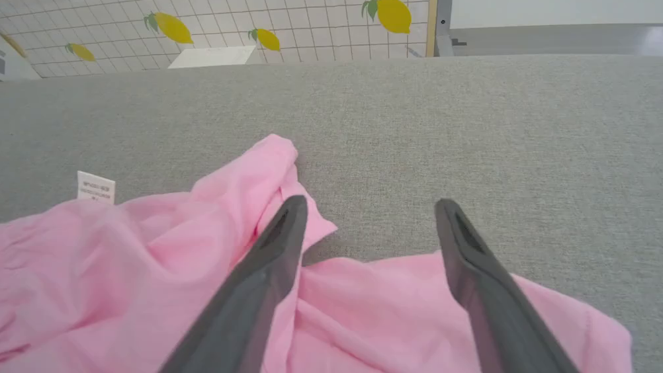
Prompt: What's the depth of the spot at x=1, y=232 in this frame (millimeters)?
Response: About 203 mm.

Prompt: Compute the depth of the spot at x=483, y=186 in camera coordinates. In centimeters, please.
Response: About 22 cm.

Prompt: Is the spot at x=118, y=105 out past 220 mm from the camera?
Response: Yes.

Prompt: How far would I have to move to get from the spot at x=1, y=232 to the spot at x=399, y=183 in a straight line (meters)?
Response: About 0.25 m.

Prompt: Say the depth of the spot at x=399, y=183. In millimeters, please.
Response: About 230 mm.

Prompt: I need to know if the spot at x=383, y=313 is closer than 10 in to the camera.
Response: Yes.

